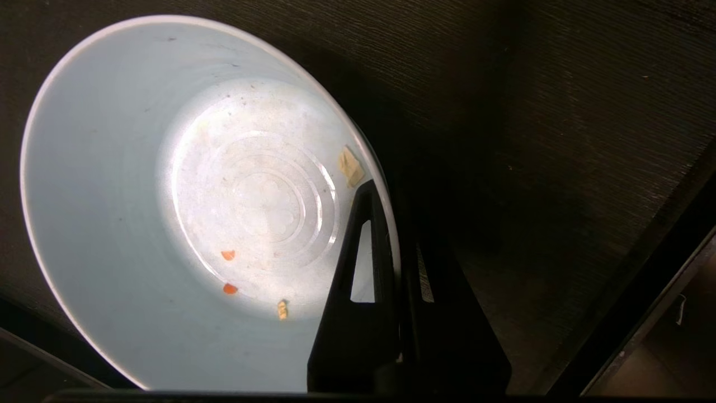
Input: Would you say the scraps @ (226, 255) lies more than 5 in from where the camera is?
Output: yes
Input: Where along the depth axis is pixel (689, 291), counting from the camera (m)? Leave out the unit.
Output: 0.128
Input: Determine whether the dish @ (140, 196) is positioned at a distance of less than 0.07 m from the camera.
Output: no
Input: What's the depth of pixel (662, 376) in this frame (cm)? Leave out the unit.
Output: 13.6
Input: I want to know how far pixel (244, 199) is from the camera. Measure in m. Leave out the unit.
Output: 0.150
